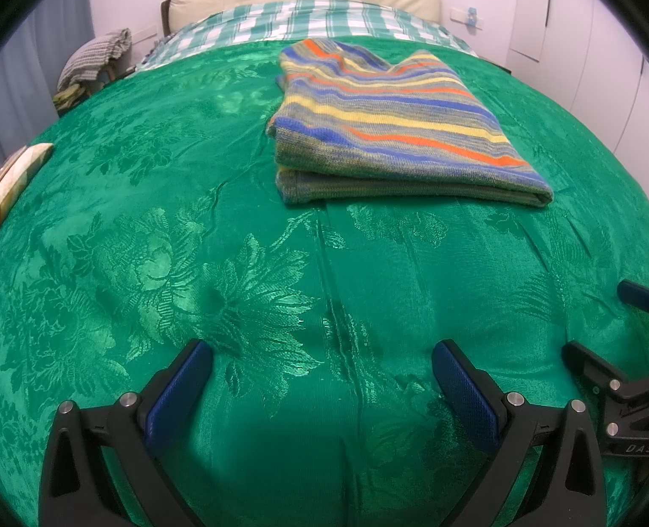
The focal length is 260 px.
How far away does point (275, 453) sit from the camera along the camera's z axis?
0.237ft

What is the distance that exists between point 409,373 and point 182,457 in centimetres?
9.6

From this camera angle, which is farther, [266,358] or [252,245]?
[252,245]

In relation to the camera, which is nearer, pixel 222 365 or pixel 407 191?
pixel 222 365

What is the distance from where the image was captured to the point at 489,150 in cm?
13.9

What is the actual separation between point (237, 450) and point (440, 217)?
140 mm

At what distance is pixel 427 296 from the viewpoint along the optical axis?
10.2 cm

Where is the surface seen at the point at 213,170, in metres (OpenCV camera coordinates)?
(-0.068, -0.057, 0.142)

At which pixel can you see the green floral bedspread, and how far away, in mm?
(197, 263), 110 mm

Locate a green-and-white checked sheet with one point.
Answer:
(317, 20)

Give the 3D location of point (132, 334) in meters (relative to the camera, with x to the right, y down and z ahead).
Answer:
(-0.088, 0.032, 0.092)

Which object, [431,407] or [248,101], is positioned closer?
[431,407]

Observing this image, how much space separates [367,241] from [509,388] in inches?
3.69

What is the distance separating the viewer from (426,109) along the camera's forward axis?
147 mm

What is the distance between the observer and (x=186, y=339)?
0.307 ft

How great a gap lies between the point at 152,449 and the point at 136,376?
0.163ft

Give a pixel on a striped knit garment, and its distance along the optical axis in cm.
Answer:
(393, 122), 14.0 cm

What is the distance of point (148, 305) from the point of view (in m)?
0.099

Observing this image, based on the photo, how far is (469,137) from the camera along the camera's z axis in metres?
0.141

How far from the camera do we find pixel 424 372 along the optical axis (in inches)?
3.49
